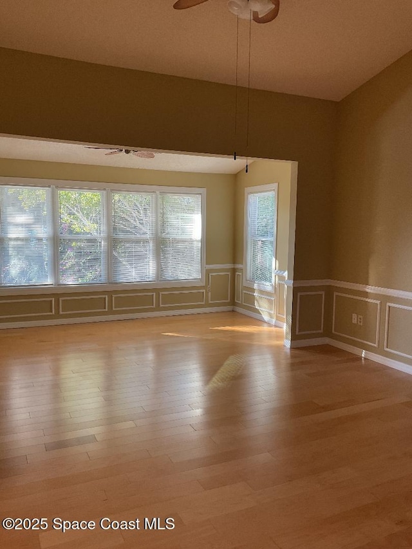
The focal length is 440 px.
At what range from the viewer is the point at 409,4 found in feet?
12.2

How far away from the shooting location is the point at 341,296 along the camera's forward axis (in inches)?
215

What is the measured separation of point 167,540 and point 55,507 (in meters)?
0.65

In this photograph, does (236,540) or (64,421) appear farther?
(64,421)

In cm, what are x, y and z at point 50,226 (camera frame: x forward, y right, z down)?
(659, -231, -71)

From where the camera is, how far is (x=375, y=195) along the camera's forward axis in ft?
16.1

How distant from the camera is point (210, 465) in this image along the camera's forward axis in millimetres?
2758

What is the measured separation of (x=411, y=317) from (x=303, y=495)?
2.72 meters

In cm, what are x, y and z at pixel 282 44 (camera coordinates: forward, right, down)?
(416, 72, -217)

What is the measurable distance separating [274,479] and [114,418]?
4.53ft

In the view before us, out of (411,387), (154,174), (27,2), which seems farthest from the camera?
(154,174)

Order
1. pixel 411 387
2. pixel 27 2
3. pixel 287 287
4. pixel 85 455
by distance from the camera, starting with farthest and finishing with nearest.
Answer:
pixel 287 287, pixel 411 387, pixel 27 2, pixel 85 455

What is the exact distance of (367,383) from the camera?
14.0 ft

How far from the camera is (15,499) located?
2.38 meters

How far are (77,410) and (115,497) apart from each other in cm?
126

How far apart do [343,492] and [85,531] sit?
1.40 meters

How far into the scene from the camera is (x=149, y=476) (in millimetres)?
2615

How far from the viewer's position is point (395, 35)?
414 centimetres

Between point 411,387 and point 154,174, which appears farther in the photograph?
point 154,174

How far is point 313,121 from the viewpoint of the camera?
209 inches

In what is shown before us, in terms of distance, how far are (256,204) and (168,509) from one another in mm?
5613

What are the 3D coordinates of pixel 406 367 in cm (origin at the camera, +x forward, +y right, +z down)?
(459, 208, 97)

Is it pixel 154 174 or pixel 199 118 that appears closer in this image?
pixel 199 118
